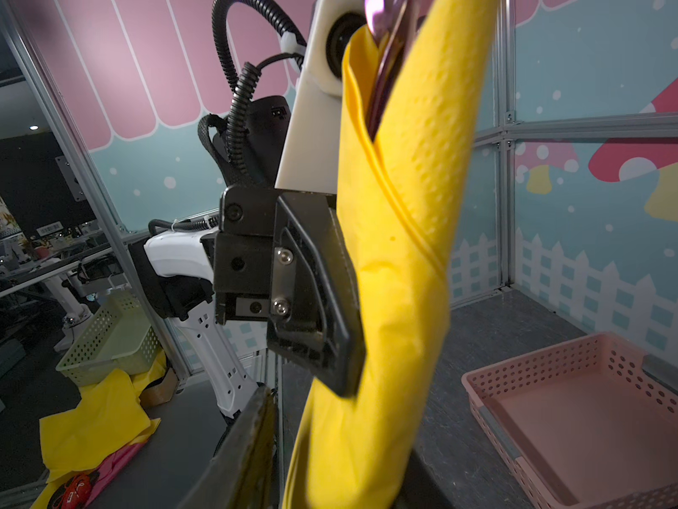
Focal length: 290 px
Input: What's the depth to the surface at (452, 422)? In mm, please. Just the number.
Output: 570
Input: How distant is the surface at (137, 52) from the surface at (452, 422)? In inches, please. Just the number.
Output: 37.7
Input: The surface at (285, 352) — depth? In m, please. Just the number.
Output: 0.110
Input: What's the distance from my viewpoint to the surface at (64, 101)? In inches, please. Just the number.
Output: 22.1
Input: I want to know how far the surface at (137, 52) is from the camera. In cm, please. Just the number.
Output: 56.5
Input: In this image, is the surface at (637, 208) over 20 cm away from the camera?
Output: Yep
